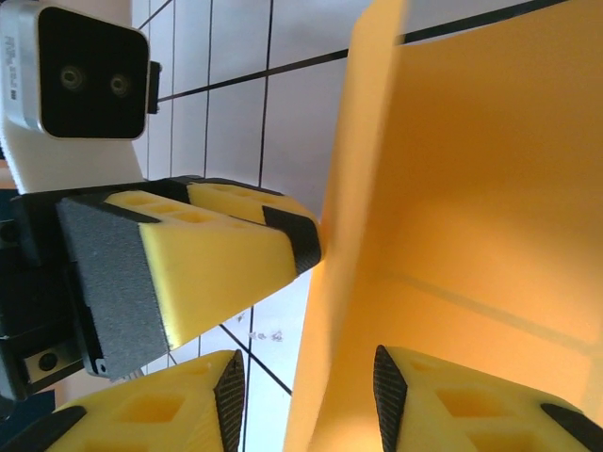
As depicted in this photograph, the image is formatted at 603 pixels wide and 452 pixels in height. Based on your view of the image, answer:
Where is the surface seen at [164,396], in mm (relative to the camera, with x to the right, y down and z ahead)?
(-26, 32, 71)

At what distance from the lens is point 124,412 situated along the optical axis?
6.4 centimetres

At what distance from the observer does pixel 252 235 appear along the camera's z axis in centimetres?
10.3

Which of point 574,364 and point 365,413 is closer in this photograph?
point 574,364

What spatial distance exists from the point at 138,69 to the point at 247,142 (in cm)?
12.3

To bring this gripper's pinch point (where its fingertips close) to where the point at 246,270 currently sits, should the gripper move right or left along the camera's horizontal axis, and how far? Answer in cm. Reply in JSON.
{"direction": "left", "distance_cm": 1.7}

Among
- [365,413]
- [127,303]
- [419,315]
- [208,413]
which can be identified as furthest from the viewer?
[365,413]

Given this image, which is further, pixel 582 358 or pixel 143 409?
pixel 582 358

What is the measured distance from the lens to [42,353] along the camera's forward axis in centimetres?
12.5

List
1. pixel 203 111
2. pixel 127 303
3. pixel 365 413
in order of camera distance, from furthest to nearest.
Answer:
pixel 203 111
pixel 365 413
pixel 127 303

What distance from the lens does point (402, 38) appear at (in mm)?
155

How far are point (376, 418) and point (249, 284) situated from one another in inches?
4.51

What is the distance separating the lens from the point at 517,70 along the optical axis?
119mm

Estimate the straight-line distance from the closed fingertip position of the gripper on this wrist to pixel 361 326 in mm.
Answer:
93

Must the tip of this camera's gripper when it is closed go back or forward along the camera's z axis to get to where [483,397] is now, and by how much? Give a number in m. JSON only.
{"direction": "back", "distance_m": 0.025}

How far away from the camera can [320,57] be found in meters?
0.20

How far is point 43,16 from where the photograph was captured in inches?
4.59

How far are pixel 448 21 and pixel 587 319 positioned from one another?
0.368 feet

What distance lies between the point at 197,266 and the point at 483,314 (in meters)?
0.10

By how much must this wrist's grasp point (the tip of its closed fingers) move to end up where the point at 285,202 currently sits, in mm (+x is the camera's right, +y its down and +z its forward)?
(-8, -45, 48)

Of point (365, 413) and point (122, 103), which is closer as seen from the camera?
point (122, 103)

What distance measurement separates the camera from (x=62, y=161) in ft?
0.45

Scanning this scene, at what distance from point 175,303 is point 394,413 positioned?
0.06m

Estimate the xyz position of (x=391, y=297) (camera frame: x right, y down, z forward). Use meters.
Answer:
(0.040, 0.030, 0.165)

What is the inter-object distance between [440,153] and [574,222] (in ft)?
0.17

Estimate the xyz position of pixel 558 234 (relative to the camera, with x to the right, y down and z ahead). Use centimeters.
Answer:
(7.8, 0.2, 11.2)

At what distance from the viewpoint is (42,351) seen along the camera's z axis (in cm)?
12.5
